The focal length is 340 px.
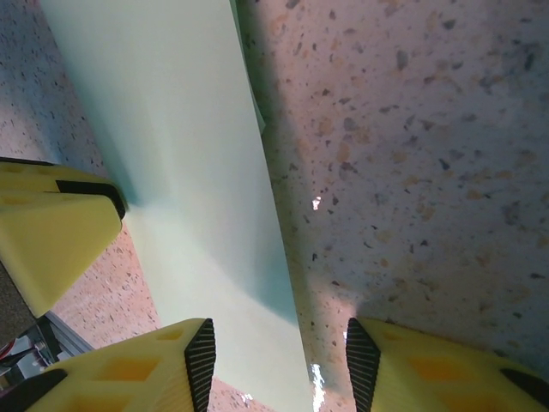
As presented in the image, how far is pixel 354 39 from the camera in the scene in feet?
0.212

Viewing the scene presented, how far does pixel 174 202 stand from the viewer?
0.123 m

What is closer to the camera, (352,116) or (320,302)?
(352,116)

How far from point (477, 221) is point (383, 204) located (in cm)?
1.8

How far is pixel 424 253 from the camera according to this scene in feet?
0.239

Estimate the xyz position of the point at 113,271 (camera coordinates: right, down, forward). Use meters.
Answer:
(-0.090, 0.034, 0.185)

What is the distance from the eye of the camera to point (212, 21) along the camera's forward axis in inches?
3.26

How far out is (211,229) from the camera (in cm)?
11.6

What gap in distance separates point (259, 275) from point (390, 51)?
0.075 m

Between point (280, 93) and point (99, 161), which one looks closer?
point (280, 93)

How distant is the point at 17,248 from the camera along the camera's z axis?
93mm

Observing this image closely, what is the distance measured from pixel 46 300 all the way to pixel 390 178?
0.340ft

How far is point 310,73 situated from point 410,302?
58mm

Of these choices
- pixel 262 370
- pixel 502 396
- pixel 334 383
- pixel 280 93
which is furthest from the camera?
pixel 262 370

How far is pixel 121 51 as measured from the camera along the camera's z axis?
0.109 meters

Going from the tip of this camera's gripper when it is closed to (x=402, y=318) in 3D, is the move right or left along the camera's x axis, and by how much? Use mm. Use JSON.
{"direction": "right", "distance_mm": 30}

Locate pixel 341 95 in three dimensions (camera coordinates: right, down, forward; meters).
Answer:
(0.014, -0.024, 0.071)

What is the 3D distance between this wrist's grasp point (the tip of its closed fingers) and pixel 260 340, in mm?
35

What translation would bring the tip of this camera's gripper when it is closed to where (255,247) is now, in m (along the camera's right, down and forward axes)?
(-0.008, -0.023, 0.013)

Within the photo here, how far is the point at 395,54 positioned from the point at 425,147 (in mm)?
18

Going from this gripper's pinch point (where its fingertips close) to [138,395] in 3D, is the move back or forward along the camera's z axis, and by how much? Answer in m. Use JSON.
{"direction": "back", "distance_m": 0.039}

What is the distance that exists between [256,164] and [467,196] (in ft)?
0.169

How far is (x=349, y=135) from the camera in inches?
2.87

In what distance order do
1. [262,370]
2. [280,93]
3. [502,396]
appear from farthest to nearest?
[262,370], [280,93], [502,396]

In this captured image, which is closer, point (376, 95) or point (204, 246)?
point (376, 95)

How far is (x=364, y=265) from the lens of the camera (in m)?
0.084

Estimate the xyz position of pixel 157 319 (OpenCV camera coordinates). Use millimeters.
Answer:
(-62, 58, 175)
